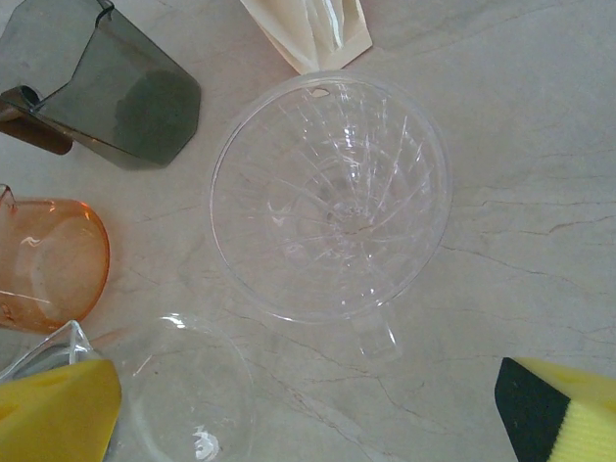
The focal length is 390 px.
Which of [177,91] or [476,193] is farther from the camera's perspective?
[177,91]

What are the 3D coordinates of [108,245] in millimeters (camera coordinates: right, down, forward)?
(-155, 11, 294)

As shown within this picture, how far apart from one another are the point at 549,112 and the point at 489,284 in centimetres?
10.0

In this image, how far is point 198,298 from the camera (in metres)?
0.26

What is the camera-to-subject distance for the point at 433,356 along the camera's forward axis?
0.20 metres

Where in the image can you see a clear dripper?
[331, 198]

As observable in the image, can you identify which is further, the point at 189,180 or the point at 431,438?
the point at 189,180

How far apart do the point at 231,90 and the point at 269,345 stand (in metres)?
0.18

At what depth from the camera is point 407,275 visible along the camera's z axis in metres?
0.14

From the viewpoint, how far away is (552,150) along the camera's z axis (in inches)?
8.11

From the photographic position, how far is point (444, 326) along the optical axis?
20.6cm

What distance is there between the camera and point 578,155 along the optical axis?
0.20m

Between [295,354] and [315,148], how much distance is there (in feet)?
0.40

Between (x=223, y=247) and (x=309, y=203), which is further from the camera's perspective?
(x=309, y=203)

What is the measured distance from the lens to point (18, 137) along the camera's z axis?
0.28 meters

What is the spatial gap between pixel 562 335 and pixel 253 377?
0.558 feet

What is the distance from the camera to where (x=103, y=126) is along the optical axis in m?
0.24

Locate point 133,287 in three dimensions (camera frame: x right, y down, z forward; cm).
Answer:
(-12.8, 4.1, 28.0)
